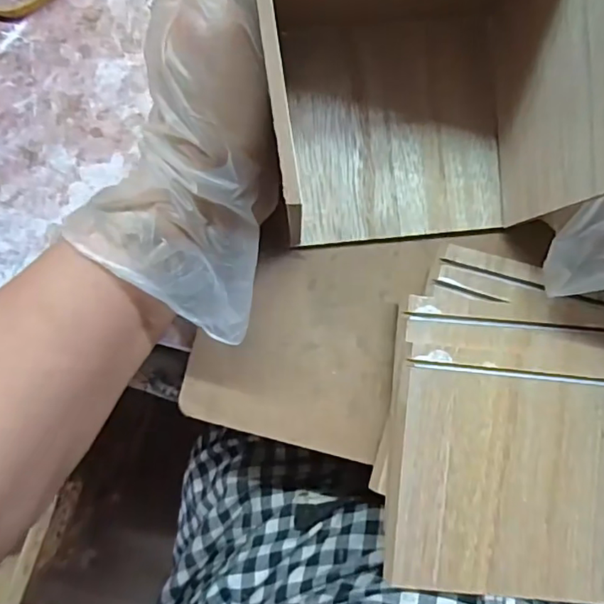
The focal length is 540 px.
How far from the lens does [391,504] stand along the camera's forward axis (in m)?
0.241

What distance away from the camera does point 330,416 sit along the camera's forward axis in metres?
0.253

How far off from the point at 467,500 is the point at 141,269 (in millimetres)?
171

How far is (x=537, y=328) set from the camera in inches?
9.42

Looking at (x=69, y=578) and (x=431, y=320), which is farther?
(x=69, y=578)

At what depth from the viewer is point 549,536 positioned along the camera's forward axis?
9.38 inches

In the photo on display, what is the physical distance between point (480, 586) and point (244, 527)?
162 millimetres

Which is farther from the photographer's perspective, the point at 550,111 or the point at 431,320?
the point at 431,320

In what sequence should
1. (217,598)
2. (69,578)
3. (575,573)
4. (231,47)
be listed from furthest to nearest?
(69,578) → (217,598) → (575,573) → (231,47)

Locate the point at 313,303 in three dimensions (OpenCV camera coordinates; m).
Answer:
(0.005, 0.000, 0.254)

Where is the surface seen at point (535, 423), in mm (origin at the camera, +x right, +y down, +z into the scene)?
(104, 54, 238)

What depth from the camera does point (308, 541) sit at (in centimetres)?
31.1

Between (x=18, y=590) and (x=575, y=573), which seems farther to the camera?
(x=18, y=590)

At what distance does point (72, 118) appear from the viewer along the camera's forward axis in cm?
25.1

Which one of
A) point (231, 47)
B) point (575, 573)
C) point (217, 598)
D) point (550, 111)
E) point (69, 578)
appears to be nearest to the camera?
point (231, 47)

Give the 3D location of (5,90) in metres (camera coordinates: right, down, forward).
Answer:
(-0.137, -0.098, 0.250)

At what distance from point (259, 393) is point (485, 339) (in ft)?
0.352

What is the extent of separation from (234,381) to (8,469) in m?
0.098

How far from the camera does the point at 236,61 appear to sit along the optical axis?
0.172 meters

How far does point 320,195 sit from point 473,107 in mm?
82

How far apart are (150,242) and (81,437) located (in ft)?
0.298

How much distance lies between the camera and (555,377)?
236 millimetres

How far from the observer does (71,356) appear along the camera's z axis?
0.634 feet
